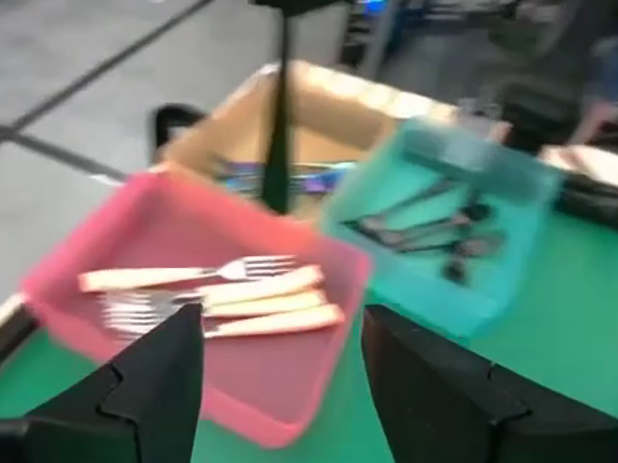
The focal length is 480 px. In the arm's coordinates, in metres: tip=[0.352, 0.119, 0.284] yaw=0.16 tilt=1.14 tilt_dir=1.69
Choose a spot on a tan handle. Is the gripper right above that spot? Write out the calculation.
Tan handle: pixel (126, 277)
Where the gripper would land: below the image
Offset right in the image ~ -0.102 m
Offset up in the image ~ 0.239 m
Image right, in the arm's axes = (cos(yaw), sin(yaw)) = (cos(0.16), sin(0.16)) = (0.987, 0.159)
Image up, in the arm's axes = (-sin(yaw), cos(yaw)) = (-0.159, 0.987)
Move = offset right * image right + offset up * image up = -0.102 * (0.987, 0.159) + 0.239 * (-0.159, 0.987) = (-0.139, 0.220) m
Goal = tip + move = (0.352, 0.119) + (-0.139, 0.220) = (0.213, 0.339) m
Distance to move = sqrt((-0.139)**2 + 0.220**2) = 0.260 m
Lined up (within 0.02 m)? 0.260 >= 0.02, so no
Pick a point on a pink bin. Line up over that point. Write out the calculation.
Pink bin: pixel (172, 223)
Where the gripper would land: below the image
Offset right in the image ~ -0.067 m
Offset up in the image ~ 0.326 m
Image right, in the arm's axes = (cos(yaw), sin(yaw)) = (cos(0.16), sin(0.16)) = (0.987, 0.159)
Image up, in the arm's axes = (-sin(yaw), cos(yaw)) = (-0.159, 0.987)
Move = offset right * image right + offset up * image up = -0.067 * (0.987, 0.159) + 0.326 * (-0.159, 0.987) = (-0.118, 0.311) m
Goal = tip + move = (0.352, 0.119) + (-0.118, 0.311) = (0.234, 0.430) m
Distance to move = sqrt((-0.118)**2 + 0.311**2) = 0.333 m
Lined up to begin with (within 0.02 m)? 0.333 >= 0.02, so no
